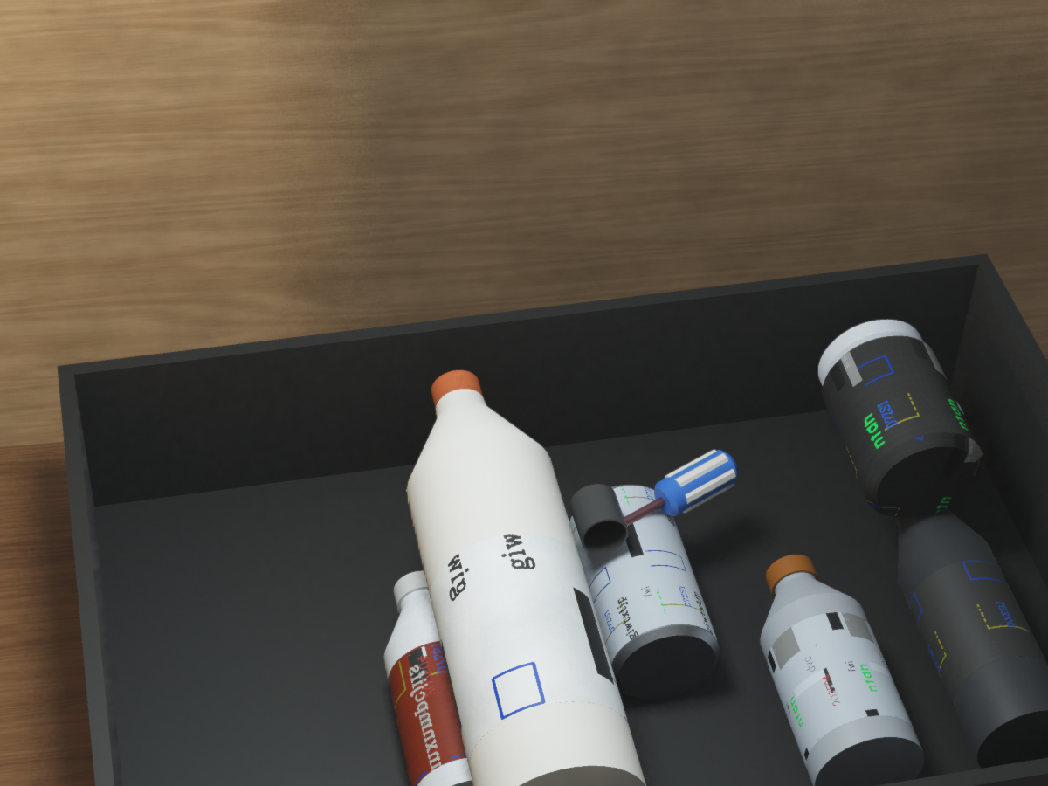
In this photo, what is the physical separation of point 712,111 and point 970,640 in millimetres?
618

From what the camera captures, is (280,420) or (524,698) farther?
(280,420)

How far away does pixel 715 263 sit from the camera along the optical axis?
1.877 meters

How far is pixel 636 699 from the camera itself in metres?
1.311

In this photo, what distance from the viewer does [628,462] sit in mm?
1453

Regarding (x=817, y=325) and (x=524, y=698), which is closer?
(x=524, y=698)

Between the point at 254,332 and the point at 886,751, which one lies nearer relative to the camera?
the point at 886,751

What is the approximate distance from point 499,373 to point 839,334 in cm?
22.9

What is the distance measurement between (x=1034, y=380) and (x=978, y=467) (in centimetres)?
7.5

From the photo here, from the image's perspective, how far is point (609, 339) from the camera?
1.405 metres

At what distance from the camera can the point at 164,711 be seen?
1294mm

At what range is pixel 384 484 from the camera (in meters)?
1.432

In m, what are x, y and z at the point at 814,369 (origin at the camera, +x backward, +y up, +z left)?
(-1.465, 0.015, -0.194)

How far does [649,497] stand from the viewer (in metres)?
1.345

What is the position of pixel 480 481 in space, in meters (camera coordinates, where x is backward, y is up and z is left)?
(-1.241, -0.050, 0.024)

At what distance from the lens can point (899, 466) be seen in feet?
4.304

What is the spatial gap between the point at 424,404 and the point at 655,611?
228 millimetres

